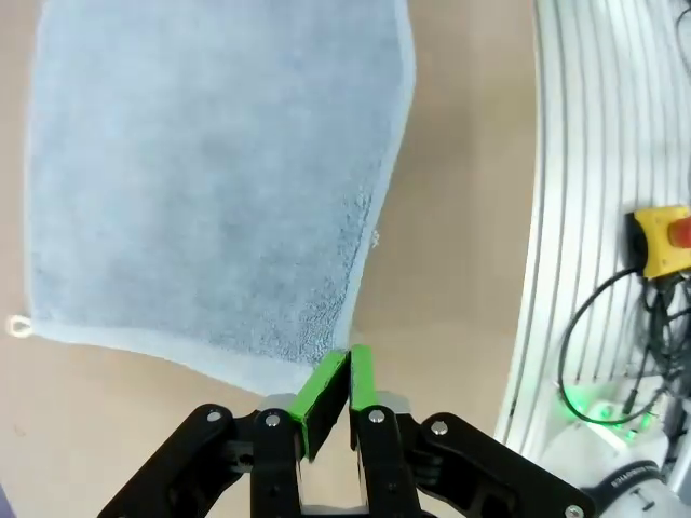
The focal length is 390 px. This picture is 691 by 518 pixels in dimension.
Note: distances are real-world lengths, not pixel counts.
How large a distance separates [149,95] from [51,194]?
122 mm

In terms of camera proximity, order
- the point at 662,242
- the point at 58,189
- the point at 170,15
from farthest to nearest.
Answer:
the point at 662,242 → the point at 58,189 → the point at 170,15

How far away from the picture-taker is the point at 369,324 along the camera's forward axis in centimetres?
27.7

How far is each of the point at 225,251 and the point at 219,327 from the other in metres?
0.06

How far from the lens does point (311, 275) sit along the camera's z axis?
0.875 ft

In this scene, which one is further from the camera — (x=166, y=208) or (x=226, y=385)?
(x=226, y=385)

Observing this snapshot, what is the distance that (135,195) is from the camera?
260 mm

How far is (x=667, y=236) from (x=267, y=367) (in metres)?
0.45

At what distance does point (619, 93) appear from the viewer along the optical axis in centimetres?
37.5

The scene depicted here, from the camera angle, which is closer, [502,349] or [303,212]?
[303,212]

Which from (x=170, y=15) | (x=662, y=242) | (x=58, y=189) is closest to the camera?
(x=170, y=15)

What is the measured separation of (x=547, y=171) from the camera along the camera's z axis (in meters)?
0.39

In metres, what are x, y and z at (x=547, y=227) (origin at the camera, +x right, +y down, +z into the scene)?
(0.231, -0.044, 0.402)

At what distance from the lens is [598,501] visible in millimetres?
309

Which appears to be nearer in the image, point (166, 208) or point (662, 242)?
point (166, 208)

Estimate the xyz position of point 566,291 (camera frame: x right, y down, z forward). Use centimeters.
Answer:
(26.3, 3.1, 41.3)

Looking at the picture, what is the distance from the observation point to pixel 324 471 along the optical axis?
297 millimetres

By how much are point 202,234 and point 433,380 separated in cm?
20.1

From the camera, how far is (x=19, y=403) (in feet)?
0.98

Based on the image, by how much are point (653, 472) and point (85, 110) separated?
0.67 meters

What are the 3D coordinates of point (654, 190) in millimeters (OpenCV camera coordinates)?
(408, -99, 393)

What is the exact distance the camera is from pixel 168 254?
26.8 cm

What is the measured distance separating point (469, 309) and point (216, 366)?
19.3 cm
